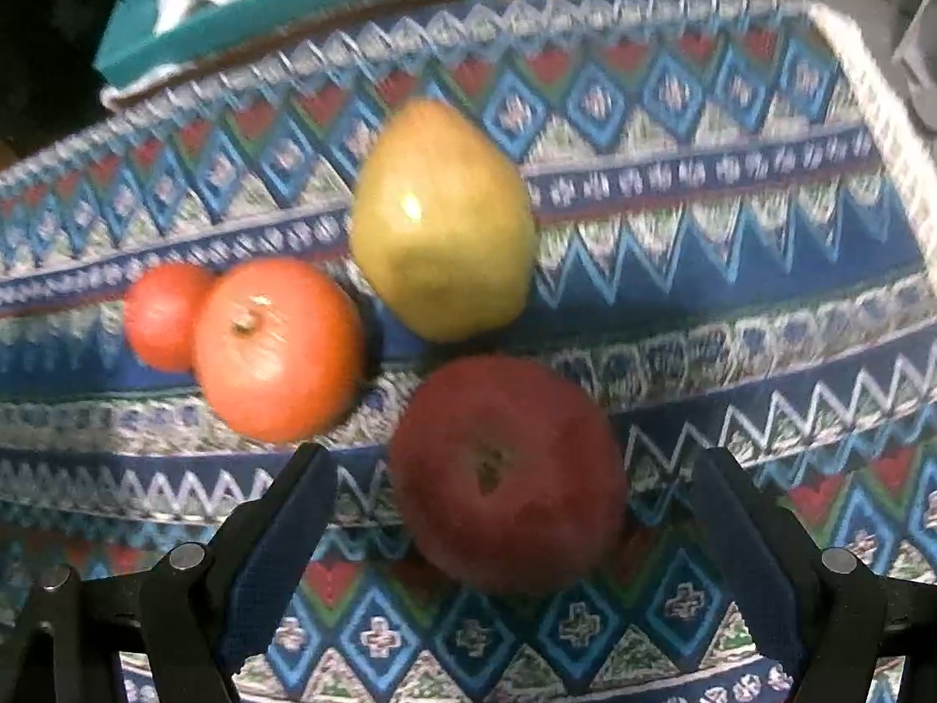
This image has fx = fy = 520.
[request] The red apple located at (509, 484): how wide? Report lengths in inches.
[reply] 2.5 inches
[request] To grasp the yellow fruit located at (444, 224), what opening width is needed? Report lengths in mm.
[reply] 69 millimetres
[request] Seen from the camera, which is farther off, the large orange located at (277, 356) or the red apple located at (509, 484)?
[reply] the large orange
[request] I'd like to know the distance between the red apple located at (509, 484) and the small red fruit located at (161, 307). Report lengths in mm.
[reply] 144 millimetres
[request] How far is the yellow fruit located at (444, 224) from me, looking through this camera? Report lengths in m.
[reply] 0.147 metres
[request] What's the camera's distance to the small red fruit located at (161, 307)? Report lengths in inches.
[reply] 6.3 inches
